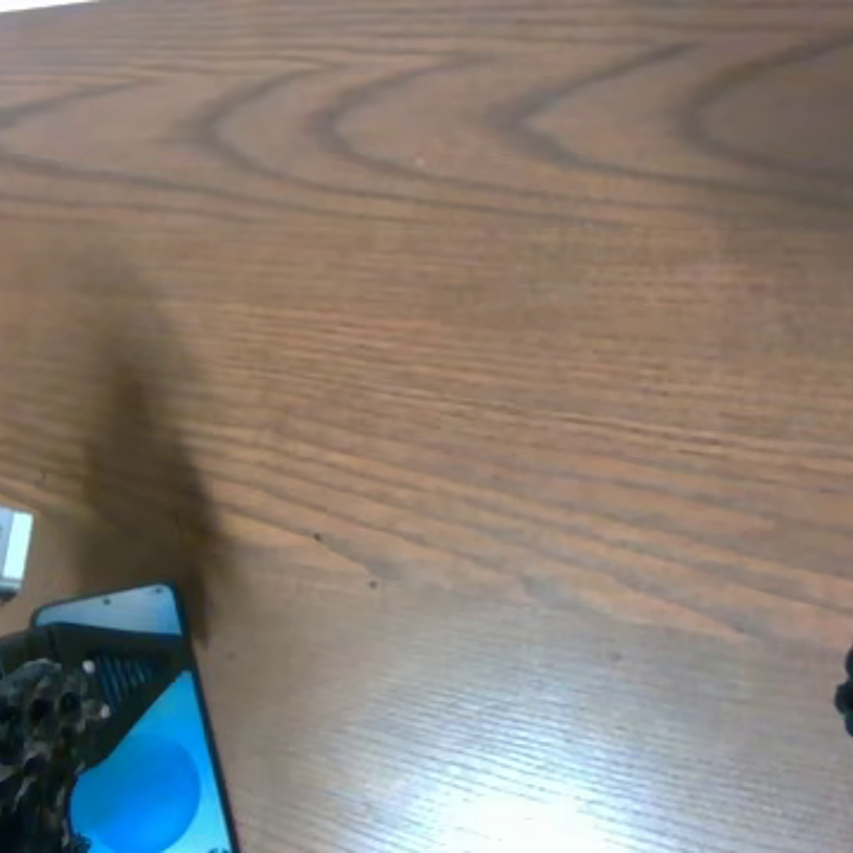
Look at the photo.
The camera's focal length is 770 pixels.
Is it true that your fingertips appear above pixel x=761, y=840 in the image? Yes.
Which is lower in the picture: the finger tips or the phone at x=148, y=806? The phone at x=148, y=806 is lower in the picture.
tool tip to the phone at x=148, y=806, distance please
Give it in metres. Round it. Close to 0.32 m.
